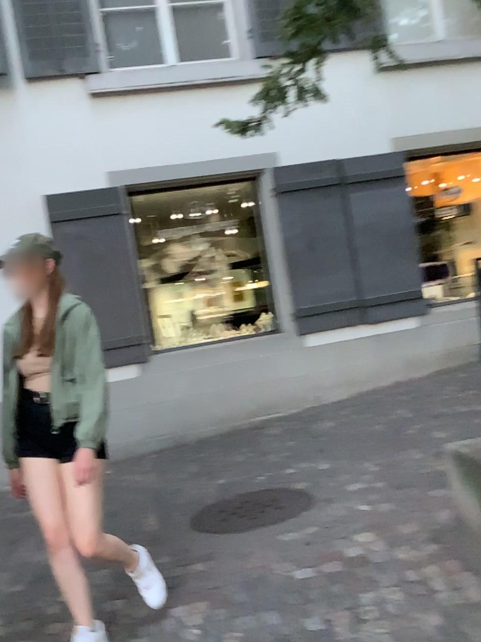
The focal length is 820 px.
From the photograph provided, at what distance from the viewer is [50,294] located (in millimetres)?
3088

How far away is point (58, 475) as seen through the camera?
304cm

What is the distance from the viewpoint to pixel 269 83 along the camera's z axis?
2575 mm

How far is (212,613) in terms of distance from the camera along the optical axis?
3.32 m

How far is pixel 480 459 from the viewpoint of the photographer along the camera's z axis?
140 inches

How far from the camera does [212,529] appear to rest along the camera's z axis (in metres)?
4.38

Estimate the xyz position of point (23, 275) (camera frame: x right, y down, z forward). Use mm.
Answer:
(-823, -174, 3069)

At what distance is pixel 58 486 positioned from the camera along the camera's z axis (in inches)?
119

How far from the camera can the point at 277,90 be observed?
257 cm

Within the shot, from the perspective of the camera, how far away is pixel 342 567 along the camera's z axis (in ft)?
11.7
